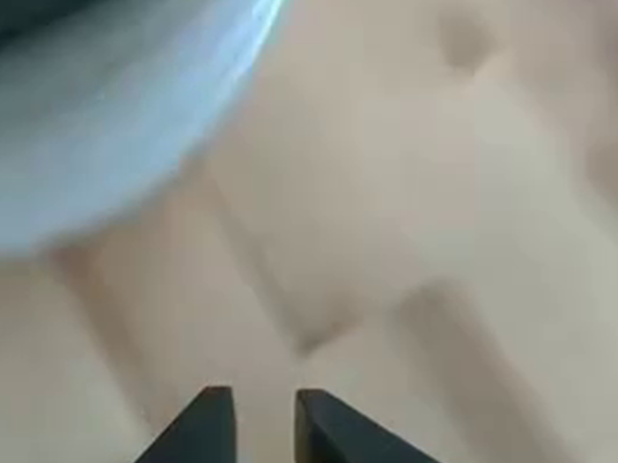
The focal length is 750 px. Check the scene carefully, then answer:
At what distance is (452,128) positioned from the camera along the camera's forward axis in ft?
0.679

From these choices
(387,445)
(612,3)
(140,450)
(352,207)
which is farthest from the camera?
(612,3)

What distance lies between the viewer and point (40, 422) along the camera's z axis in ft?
0.584

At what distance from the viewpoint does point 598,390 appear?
0.634 feet

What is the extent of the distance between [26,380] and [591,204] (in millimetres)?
152

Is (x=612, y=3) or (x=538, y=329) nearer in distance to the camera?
(x=538, y=329)

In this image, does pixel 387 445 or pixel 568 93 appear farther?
pixel 568 93

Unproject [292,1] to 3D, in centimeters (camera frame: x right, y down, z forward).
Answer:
(-0.5, -6.3, 21.2)

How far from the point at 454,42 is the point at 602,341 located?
87 millimetres

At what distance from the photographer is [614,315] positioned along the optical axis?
0.198m

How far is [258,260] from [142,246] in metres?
0.030

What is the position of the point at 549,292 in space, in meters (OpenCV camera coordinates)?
(0.060, 0.016, 0.198)

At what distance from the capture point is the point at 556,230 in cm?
20.3

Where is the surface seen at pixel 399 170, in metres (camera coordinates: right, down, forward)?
(0.023, -0.016, 0.203)

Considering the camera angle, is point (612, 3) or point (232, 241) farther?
point (612, 3)

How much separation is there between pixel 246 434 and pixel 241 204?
59mm

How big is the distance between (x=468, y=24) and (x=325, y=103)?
45 millimetres

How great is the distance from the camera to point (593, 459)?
0.189 m

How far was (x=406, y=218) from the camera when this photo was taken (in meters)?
0.200

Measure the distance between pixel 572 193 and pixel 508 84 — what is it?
0.034 metres

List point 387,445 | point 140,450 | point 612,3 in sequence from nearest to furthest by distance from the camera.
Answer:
1. point 387,445
2. point 140,450
3. point 612,3

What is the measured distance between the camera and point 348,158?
0.664ft

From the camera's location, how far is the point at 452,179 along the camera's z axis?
203mm
